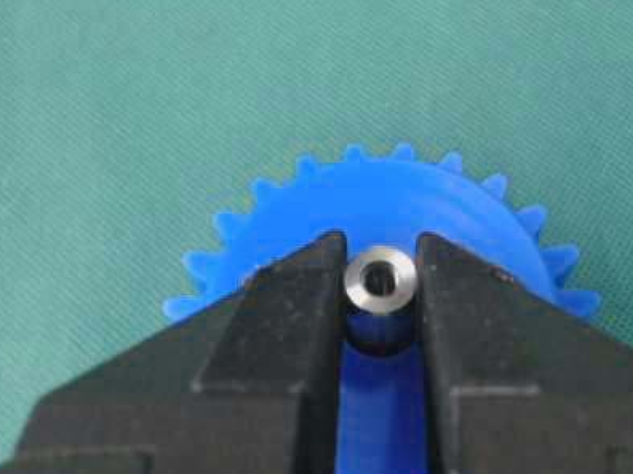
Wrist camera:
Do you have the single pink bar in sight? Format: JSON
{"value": false}

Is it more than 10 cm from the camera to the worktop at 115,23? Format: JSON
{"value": true}

